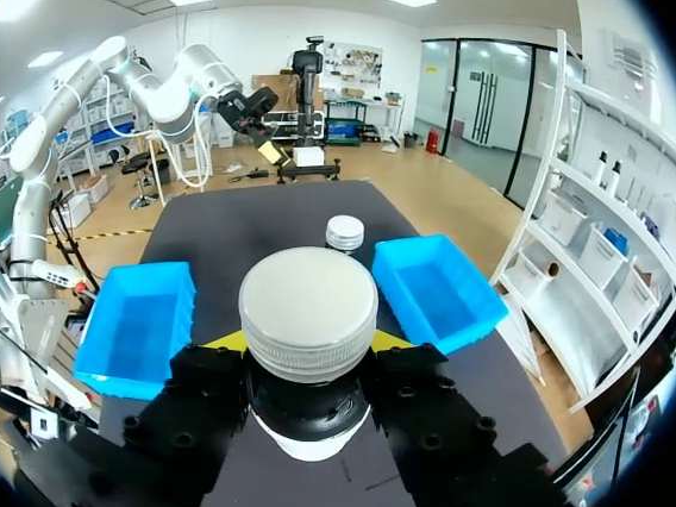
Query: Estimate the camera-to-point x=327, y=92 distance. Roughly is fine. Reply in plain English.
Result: It's about 3.7 m away.
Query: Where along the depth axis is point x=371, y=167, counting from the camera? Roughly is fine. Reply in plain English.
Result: It's 3.1 m away.
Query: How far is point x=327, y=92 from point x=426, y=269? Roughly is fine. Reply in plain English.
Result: approx 4.3 m
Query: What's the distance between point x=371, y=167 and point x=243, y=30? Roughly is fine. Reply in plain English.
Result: Best guess: 3.1 m.
